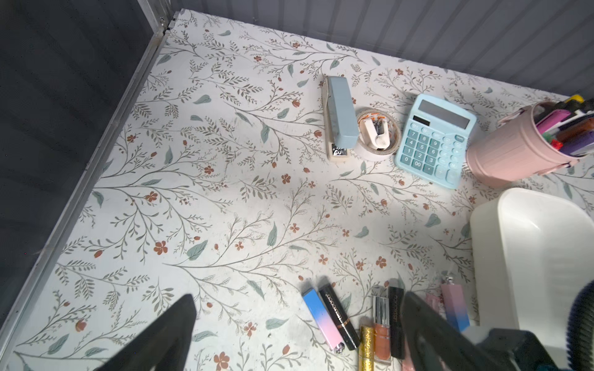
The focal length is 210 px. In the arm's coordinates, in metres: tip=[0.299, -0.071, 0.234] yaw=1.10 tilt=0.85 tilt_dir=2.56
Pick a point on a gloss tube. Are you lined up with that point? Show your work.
Gloss tube: at (316, 307)
Going straight down, the gripper lands at: (278, 282)
Offset right in the picture: about 0.052 m
Offset up in the picture: about -0.027 m
Picture right, in the arm's axes = (cos(yaw), sin(yaw)) = (cos(1.10), sin(1.10)) = (0.454, 0.891)
Picture up, in the arm's axes = (-sin(yaw), cos(yaw)) = (-0.891, 0.454)
Move = offset right * picture right + offset up * picture up = 0.052 * (0.454, 0.891) + (-0.027) * (-0.891, 0.454) = (0.048, 0.034) m
Goal = tip + move = (0.299, -0.071) + (0.048, 0.034) = (0.347, -0.037) m
Distance to move = sqrt(0.048^2 + 0.034^2) = 0.059 m
Lined up (within 0.02 m)? 0.059 >= 0.02, so no
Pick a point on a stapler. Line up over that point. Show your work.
Stapler: at (341, 125)
Going straight down, the gripper lands at: (278, 282)
Offset right in the picture: about 0.091 m
Offset up in the picture: about 0.212 m
Picture right, in the arm's axes = (cos(yaw), sin(yaw)) = (cos(1.10), sin(1.10)) = (0.454, 0.891)
Picture up, in the arm's axes = (-sin(yaw), cos(yaw)) = (-0.891, 0.454)
Move = offset right * picture right + offset up * picture up = 0.091 * (0.454, 0.891) + 0.212 * (-0.891, 0.454) = (-0.148, 0.177) m
Goal = tip + move = (0.299, -0.071) + (-0.148, 0.177) = (0.151, 0.106) m
Distance to move = sqrt((-0.148)^2 + 0.177^2) = 0.231 m
Lined up before moving (within 0.02 m)? 0.231 >= 0.02, so no
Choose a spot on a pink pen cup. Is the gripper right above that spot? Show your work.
Pink pen cup: at (514, 153)
Going straight down, the gripper lands at: (278, 282)
Offset right in the picture: about 0.367 m
Offset up in the picture: about 0.176 m
Picture right, in the arm's axes = (cos(yaw), sin(yaw)) = (cos(1.10), sin(1.10)) = (0.454, 0.891)
Picture up, in the arm's axes = (-sin(yaw), cos(yaw)) = (-0.891, 0.454)
Move = offset right * picture right + offset up * picture up = 0.367 * (0.454, 0.891) + 0.176 * (-0.891, 0.454) = (0.010, 0.407) m
Goal = tip + move = (0.299, -0.071) + (0.010, 0.407) = (0.309, 0.336) m
Distance to move = sqrt(0.010^2 + 0.407^2) = 0.407 m
Lined up (within 0.02 m)? 0.407 >= 0.02, so no
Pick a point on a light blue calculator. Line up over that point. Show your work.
Light blue calculator: at (432, 151)
Going straight down, the gripper lands at: (278, 282)
Offset right in the picture: about 0.274 m
Offset up in the picture: about 0.205 m
Picture right, in the arm's axes = (cos(yaw), sin(yaw)) = (cos(1.10), sin(1.10)) = (0.454, 0.891)
Picture up, in the arm's axes = (-sin(yaw), cos(yaw)) = (-0.891, 0.454)
Move = offset right * picture right + offset up * picture up = 0.274 * (0.454, 0.891) + 0.205 * (-0.891, 0.454) = (-0.058, 0.337) m
Goal = tip + move = (0.299, -0.071) + (-0.058, 0.337) = (0.241, 0.266) m
Distance to move = sqrt((-0.058)^2 + 0.337^2) = 0.342 m
Lined up before moving (within 0.02 m)? 0.342 >= 0.02, so no
